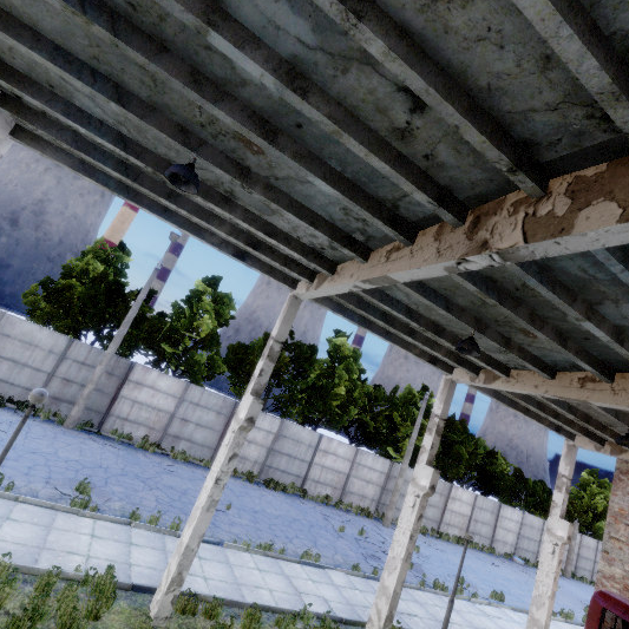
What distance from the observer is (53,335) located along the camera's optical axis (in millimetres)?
18736

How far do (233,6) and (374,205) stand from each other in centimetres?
295

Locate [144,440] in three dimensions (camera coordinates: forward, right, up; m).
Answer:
(20.05, -8.70, -6.44)

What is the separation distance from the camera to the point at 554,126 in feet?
11.4

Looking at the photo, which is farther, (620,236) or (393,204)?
(393,204)

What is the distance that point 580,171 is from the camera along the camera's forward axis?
3734 mm

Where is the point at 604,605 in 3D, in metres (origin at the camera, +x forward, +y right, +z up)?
(9.74, 7.42, -7.40)

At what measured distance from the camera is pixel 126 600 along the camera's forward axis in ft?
28.0

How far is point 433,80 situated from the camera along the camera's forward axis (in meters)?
3.36

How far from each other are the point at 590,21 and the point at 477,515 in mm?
34875

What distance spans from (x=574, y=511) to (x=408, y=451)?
27073 mm

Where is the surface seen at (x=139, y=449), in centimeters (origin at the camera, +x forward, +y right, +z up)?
(1962, -875, -671)

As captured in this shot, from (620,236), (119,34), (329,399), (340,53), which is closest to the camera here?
(620,236)

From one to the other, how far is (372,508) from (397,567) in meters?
16.6

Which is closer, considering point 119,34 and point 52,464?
point 119,34

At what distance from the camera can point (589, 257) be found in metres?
5.11

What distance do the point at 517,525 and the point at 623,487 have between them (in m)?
22.9

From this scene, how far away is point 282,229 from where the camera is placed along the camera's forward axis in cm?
763

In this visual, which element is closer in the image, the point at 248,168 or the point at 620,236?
the point at 620,236

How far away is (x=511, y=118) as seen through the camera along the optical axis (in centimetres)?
361

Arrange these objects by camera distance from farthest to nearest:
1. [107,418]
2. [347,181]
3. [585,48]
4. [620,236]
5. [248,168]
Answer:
[107,418], [248,168], [347,181], [620,236], [585,48]

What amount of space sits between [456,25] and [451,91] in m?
0.55

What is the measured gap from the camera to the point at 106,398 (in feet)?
64.6
